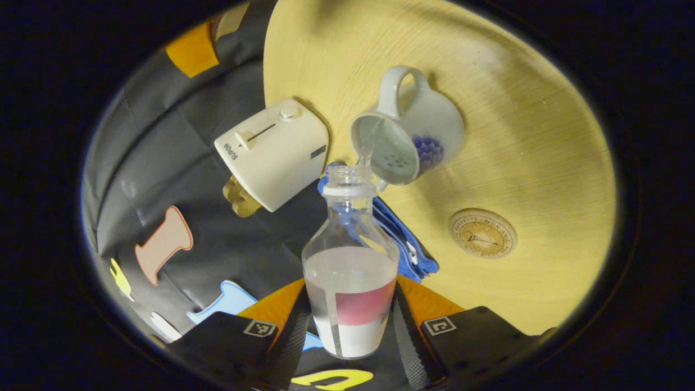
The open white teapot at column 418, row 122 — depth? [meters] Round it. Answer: 0.10m
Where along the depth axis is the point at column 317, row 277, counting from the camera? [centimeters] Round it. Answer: 9cm
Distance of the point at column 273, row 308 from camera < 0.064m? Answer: no
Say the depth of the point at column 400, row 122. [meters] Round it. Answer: 0.10m
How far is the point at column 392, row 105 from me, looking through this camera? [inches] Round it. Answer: 4in
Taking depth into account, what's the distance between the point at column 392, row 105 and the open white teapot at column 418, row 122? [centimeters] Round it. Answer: 2cm
